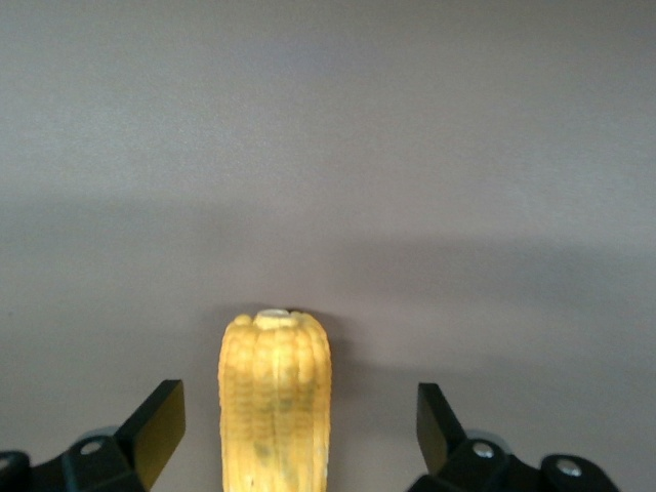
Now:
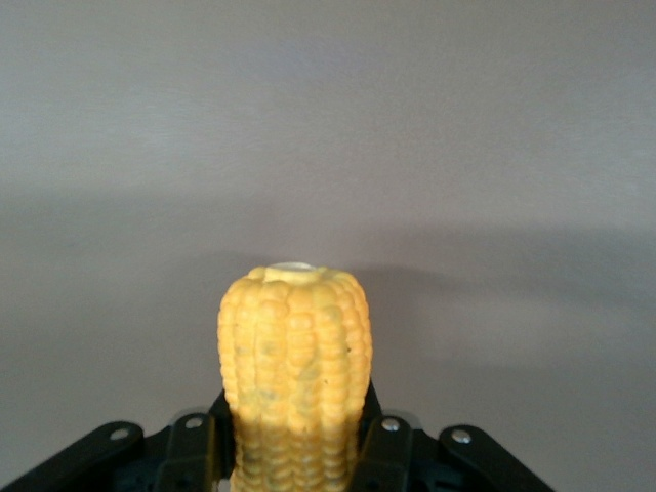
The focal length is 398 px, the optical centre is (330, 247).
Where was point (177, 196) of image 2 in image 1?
[118, 272]
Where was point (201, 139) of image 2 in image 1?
[141, 223]
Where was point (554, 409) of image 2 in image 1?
hidden
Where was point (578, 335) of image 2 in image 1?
[470, 400]
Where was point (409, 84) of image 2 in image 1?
[325, 183]
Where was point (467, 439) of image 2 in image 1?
on the gripper
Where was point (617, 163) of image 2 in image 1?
[499, 256]
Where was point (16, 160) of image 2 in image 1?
out of view
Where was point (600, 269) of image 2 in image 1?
[486, 343]
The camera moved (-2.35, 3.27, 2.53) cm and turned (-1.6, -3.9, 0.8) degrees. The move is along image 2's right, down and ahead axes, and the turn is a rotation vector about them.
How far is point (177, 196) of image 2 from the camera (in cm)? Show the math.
Match in image 1: (118, 272)
Lens distortion: small
Without the rotation = (118, 272) rotated by (1.6, 3.9, -0.8) degrees = (152, 263)
Disparity in y = 263 - 196 = 67 px
Pixels from centre = 263 - 247 = 16 px
Depth = (focal length * move down - pixels from centre * move ahead) / disparity = (398 * 3.27 - 16 * 2.53) / 67 = (1301.46 - 40.48) / 67 = 1260.98 / 67 = 18.8 cm
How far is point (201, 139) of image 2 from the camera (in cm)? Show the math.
Match in image 1: (141, 223)
Lens distortion: small
Without the rotation = (141, 223) rotated by (1.6, 3.9, -0.8) degrees = (173, 215)
Disparity in y = 215 - 139 = 76 px
Pixels from centre = 215 - 247 = -32 px
Depth = (focal length * move down - pixels from centre * move ahead) / disparity = (398 * 3.27 - (-32) * 2.53) / 76 = (1301.46 - (-80.96)) / 76 = 1382.42 / 76 = 18.2 cm
